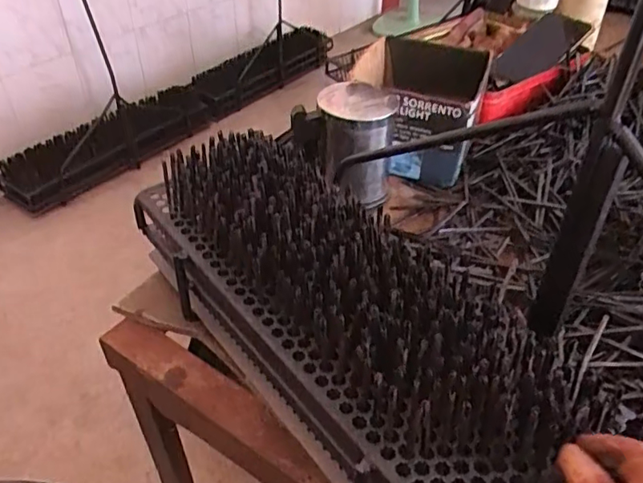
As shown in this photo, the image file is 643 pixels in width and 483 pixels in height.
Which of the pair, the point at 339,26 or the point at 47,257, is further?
the point at 339,26

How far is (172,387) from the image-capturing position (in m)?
0.46

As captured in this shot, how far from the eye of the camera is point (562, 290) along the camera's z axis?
337mm

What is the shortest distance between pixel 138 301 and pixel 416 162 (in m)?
0.34

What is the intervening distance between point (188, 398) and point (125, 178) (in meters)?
1.21

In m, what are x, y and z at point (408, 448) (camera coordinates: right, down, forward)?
(0.048, 0.113, 0.311)

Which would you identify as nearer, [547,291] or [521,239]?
[547,291]

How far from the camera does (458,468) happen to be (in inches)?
12.06

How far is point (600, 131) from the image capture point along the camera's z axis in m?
0.28

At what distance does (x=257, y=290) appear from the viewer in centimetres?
40.2

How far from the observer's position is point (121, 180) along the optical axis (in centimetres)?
153.6

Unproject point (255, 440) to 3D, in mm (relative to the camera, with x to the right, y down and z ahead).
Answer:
(-49, 146, 419)

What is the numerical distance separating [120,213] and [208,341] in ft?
3.55

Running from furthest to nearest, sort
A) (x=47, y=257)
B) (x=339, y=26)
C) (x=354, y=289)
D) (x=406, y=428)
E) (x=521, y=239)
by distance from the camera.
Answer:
(x=339, y=26), (x=47, y=257), (x=521, y=239), (x=354, y=289), (x=406, y=428)

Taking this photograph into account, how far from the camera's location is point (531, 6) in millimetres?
863

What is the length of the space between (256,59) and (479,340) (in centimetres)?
177.9

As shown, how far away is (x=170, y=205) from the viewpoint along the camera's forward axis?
481 mm

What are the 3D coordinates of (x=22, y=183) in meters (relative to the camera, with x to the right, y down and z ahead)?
(-0.782, -0.152, 1.492)

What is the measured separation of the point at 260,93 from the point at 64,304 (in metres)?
1.07

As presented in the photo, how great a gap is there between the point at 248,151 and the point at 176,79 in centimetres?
154.6

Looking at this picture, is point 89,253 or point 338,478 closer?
point 338,478

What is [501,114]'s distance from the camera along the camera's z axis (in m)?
0.72

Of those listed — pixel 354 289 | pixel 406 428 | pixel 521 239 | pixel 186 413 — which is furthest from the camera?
pixel 521 239
